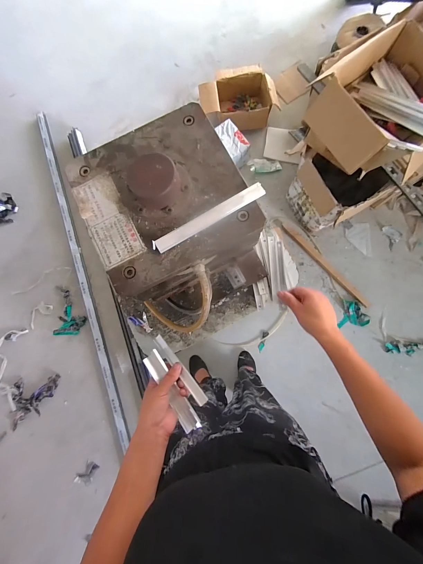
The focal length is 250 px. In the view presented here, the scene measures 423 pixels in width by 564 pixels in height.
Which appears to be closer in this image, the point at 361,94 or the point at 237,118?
the point at 361,94

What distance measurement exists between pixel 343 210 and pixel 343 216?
0.084 ft

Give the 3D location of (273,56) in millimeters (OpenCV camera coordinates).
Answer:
(427, -1555, 1708)

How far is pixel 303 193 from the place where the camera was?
4.492ft

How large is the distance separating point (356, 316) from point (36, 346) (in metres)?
1.86

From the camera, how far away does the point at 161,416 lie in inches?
16.70

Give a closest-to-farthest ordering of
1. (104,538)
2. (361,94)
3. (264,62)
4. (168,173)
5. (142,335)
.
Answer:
(168,173) → (104,538) → (142,335) → (361,94) → (264,62)

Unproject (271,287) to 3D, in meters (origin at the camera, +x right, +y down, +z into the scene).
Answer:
(0.140, 0.013, 0.573)

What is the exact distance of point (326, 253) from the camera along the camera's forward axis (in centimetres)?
148.1

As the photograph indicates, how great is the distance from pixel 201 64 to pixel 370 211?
1.49 m

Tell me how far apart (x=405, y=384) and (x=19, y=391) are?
216.1cm

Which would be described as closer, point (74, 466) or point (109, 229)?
point (109, 229)

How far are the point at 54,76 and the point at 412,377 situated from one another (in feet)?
9.80

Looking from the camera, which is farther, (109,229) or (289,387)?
(289,387)

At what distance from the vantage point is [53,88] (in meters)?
1.72

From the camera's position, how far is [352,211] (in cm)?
117.0

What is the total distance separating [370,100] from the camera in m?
0.96

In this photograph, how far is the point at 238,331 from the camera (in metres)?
1.39

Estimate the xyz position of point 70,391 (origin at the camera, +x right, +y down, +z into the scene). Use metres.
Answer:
(-0.810, 0.630, 1.417)

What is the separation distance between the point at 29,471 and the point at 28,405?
1.124ft

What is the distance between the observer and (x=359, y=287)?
1510 millimetres

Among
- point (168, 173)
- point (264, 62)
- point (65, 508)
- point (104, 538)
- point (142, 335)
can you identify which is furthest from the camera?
point (264, 62)

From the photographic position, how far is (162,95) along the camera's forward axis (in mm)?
1710
